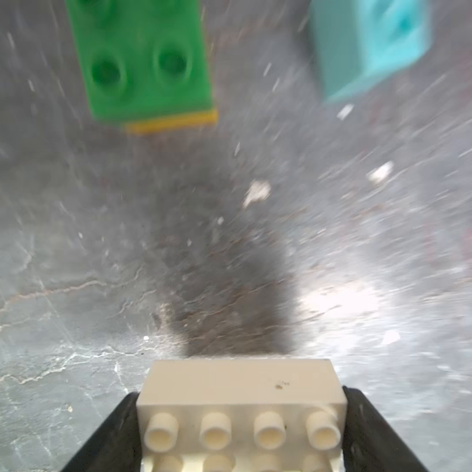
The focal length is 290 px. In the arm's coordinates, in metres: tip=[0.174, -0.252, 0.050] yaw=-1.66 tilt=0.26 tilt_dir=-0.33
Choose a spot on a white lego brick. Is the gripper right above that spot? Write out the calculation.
White lego brick: at (240, 390)
Where the gripper would land: (243, 411)
Offset right in the picture ≈ -0.001 m
Offset up in the picture ≈ 0.012 m
Picture right, in the arm's axes = (cos(yaw), sin(yaw)) = (cos(-1.66), sin(-1.66)) = (-0.089, -0.996)
Picture up, in the arm's axes = (-sin(yaw), cos(yaw)) = (0.996, -0.089)
Move = offset right × picture right + offset up × picture up = -0.001 × (-0.089, -0.996) + 0.012 × (0.996, -0.089) = (0.012, 0.000) m
Goal = tip + move = (0.174, -0.252) + (0.012, 0.000) = (0.186, -0.252) m
Distance to move = √(0.012² + 0.000²) = 0.012 m
Lined up (within 0.02 m)? 0.012 < 0.02, so yes
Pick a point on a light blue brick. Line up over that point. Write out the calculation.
Light blue brick: at (368, 45)
Where the gripper would land: (243, 411)
Offset right in the picture ≈ 0.032 m
Offset up in the picture ≈ 0.101 m
Picture right, in the arm's axes = (cos(yaw), sin(yaw)) = (cos(-1.66), sin(-1.66)) = (-0.089, -0.996)
Picture up, in the arm's axes = (-sin(yaw), cos(yaw)) = (0.996, -0.089)
Move = offset right × picture right + offset up × picture up = 0.032 × (-0.089, -0.996) + 0.101 × (0.996, -0.089) = (0.098, -0.041) m
Goal = tip + move = (0.174, -0.252) + (0.098, -0.041) = (0.272, -0.293) m
Distance to move = √(0.098² + (-0.041)²) = 0.106 m
Lined up to begin with (within 0.02 m)? 0.106 ≥ 0.02, so no
